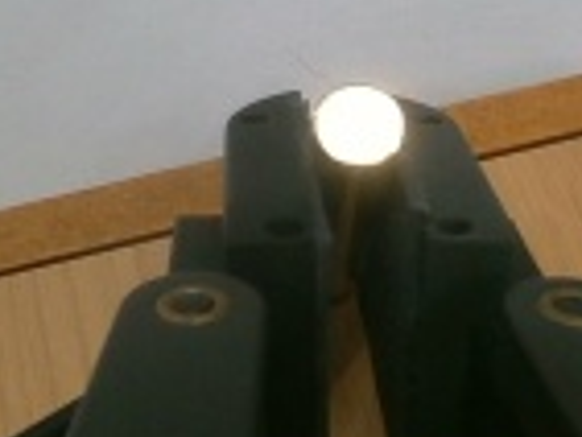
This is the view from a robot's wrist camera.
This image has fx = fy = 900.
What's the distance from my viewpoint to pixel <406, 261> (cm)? 8.6 cm
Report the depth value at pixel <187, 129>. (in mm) 143 mm
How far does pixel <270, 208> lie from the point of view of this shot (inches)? 3.4 in
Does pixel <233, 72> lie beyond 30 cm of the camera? nope
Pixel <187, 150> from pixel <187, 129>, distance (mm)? 4 mm
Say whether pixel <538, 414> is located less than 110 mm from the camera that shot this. yep
